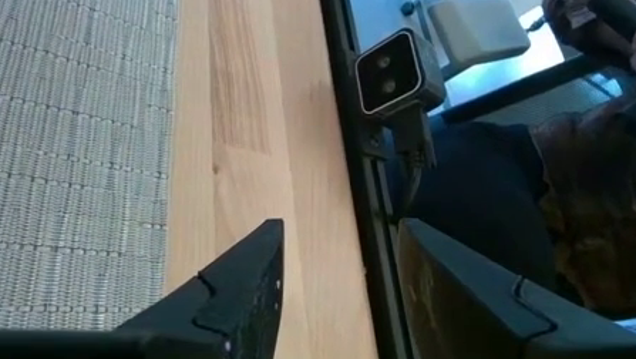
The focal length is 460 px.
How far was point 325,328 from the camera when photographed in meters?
0.24

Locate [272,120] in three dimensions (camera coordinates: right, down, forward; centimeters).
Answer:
(-2.7, -3.4, 26.4)

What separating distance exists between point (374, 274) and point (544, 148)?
1.759ft

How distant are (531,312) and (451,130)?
0.74 metres

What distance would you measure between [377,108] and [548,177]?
508mm

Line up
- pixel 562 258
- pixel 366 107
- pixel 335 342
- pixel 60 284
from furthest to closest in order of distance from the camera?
pixel 562 258
pixel 366 107
pixel 335 342
pixel 60 284

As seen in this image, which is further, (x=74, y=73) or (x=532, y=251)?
(x=532, y=251)

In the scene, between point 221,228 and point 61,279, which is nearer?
point 61,279

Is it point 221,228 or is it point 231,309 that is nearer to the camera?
point 231,309

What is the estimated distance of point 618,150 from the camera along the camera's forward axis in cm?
63.7

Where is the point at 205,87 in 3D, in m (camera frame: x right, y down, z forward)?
(-0.060, -0.049, 0.238)

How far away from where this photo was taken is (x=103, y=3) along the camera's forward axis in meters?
0.21

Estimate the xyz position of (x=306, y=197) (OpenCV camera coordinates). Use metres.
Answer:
(-0.007, 0.010, 0.265)

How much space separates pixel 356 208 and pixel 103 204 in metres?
0.15

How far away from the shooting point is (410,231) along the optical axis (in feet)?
0.32

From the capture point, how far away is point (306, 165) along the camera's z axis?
0.896 feet

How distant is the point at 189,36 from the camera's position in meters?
0.24

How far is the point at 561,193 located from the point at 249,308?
0.71 meters

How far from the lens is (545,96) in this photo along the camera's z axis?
32.69 inches

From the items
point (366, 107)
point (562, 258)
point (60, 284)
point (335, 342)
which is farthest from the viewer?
point (562, 258)

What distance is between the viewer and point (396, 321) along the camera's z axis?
0.27 m

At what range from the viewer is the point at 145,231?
19.0 centimetres

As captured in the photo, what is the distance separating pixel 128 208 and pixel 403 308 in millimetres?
169
